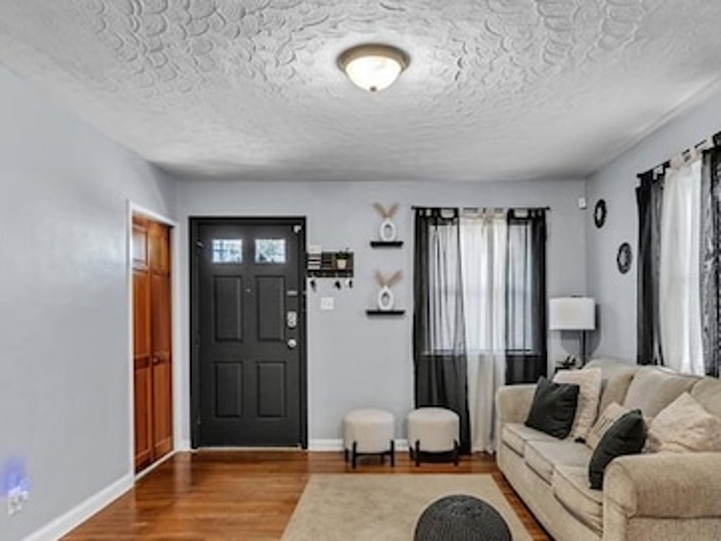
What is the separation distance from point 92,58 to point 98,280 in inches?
61.4

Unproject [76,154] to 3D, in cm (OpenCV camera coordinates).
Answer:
(-177, -71, 361)

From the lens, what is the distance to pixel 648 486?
2106 millimetres

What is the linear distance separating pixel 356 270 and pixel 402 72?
2592 mm

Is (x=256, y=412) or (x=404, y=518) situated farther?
(x=256, y=412)

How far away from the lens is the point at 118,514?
11.8 ft

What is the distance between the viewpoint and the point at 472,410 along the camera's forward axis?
512cm

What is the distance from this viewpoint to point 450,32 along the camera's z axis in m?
2.52

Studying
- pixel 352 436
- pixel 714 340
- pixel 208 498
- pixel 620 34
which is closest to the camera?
pixel 620 34

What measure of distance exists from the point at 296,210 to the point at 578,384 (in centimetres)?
294

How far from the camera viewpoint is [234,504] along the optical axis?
3.72m

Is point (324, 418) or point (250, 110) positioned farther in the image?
point (324, 418)

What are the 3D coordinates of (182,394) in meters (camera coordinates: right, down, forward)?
(-1.67, 1.18, 5.25)

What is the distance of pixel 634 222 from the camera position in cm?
428

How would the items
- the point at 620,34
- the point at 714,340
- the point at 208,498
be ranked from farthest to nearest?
the point at 208,498 → the point at 714,340 → the point at 620,34

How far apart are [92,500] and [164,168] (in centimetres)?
274

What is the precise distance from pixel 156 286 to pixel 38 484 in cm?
217

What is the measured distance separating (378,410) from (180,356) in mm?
1917

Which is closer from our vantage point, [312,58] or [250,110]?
[312,58]

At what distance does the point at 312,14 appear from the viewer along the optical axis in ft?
7.79

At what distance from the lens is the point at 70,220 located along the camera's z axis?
351 centimetres

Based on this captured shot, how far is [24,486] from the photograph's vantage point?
2918 millimetres

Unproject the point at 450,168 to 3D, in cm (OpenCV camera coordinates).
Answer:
(77, -86, 486)
